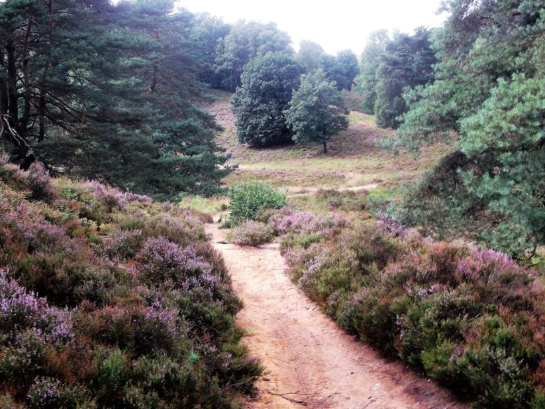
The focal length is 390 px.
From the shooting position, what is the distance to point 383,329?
192 inches

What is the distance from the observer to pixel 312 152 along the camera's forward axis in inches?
2003

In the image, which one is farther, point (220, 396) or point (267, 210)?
point (267, 210)

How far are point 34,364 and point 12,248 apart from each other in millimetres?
1876

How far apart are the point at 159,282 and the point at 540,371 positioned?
14.0ft

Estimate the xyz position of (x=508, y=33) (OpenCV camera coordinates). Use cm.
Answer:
(679, -492, 1109)

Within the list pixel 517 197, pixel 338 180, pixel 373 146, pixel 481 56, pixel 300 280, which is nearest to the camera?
pixel 300 280

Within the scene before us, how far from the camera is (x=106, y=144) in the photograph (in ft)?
47.2

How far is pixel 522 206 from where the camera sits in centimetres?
853

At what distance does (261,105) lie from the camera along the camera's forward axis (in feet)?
182

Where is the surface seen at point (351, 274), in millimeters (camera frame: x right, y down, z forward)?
(1276, 1125, 6233)

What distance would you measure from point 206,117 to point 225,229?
14.6 metres

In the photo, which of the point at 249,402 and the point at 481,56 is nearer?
the point at 249,402

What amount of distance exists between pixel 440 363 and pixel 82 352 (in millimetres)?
3394

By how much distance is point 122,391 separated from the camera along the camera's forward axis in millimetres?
2929

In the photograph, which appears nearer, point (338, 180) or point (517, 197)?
point (517, 197)

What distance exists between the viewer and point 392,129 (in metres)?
53.0

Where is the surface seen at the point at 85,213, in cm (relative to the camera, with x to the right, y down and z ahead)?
(-336, 15, 694)

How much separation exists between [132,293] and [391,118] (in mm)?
52951

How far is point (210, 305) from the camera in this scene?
198 inches

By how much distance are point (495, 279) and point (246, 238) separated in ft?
21.4

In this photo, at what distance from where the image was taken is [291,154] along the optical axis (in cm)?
5165

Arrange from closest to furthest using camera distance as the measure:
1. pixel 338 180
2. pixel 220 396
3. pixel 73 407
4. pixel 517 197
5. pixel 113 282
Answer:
pixel 73 407 < pixel 220 396 < pixel 113 282 < pixel 517 197 < pixel 338 180
